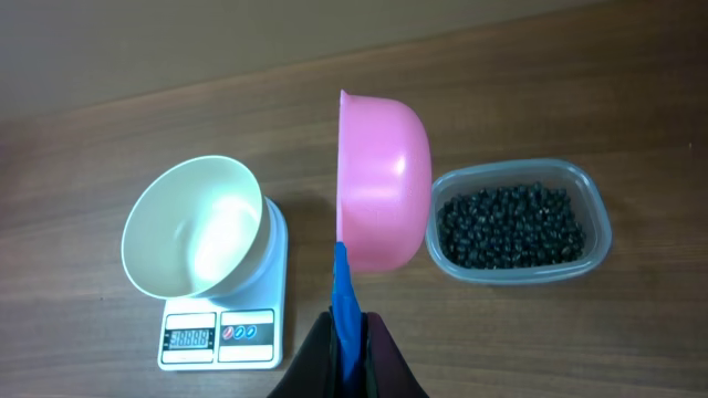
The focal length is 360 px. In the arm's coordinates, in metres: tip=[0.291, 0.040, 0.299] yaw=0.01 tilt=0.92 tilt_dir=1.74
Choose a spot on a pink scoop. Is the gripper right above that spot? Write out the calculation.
Pink scoop: pixel (382, 182)
Spot straight below the gripper: (413, 369)
Error right in the picture ~ 0.010 m (measured in the arm's xy plane; from this camera angle, the point appears left of the landing spot)
Error up in the picture ~ 0.042 m
Picture right, in the arm's axes = (cos(yaw), sin(yaw)) = (cos(0.01), sin(0.01)) = (1.000, 0.010)
Picture up, in the arm's axes = (-sin(yaw), cos(yaw)) = (-0.010, 1.000)
Move = error right * picture right + error up * picture up = 0.010 * (1.000, 0.010) + 0.042 * (-0.010, 1.000) = (0.010, 0.042) m
New position = tip + move = (0.291, 0.040) + (0.010, 0.042) = (0.301, 0.082) m
Length of the move = sqrt(0.010**2 + 0.042**2) = 0.043 m
Lined up (within 0.02 m)? 0.043 >= 0.02, so no
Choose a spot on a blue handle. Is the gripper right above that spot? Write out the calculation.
Blue handle: pixel (349, 304)
Spot straight below the gripper: (413, 369)
Error right in the picture ~ 0.004 m
Error up in the picture ~ 0.003 m
Picture right, in the arm's axes = (cos(yaw), sin(yaw)) = (cos(0.01), sin(0.01)) = (1.000, 0.010)
Picture up, in the arm's axes = (-sin(yaw), cos(yaw)) = (-0.010, 1.000)
Move = error right * picture right + error up * picture up = 0.004 * (1.000, 0.010) + 0.003 * (-0.010, 1.000) = (0.004, 0.003) m
New position = tip + move = (0.291, 0.040) + (0.004, 0.003) = (0.295, 0.043) m
Length of the move = sqrt(0.004**2 + 0.003**2) = 0.005 m
Lined up (within 0.02 m)? 0.005 < 0.02, so yes
